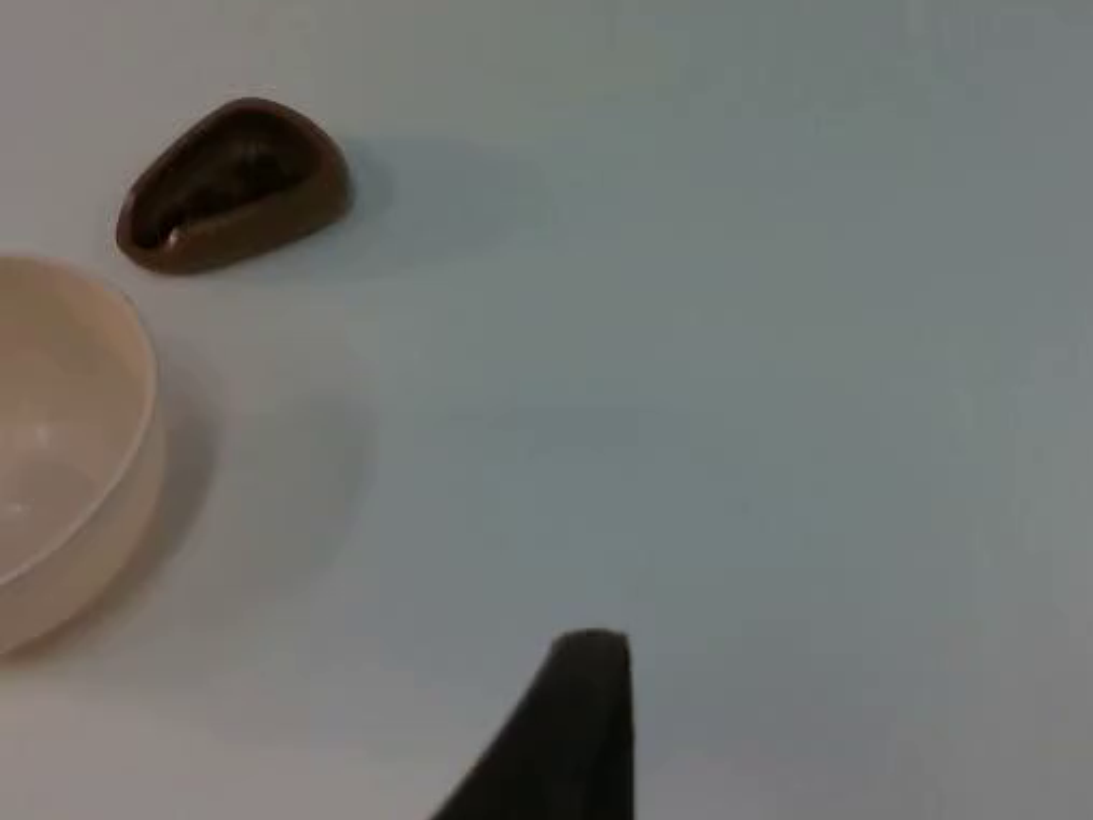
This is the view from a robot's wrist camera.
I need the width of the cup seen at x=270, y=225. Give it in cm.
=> Best guess: 6.1 cm.
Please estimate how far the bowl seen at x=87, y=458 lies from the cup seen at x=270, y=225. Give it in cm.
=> Roughly 11.6 cm in a straight line.
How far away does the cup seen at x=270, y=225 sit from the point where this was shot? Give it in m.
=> The cup seen at x=270, y=225 sits about 0.531 m away.
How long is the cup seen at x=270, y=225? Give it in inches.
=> It's 3.6 in long.
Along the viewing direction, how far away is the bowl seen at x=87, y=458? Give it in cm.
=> 47.6 cm from the camera.
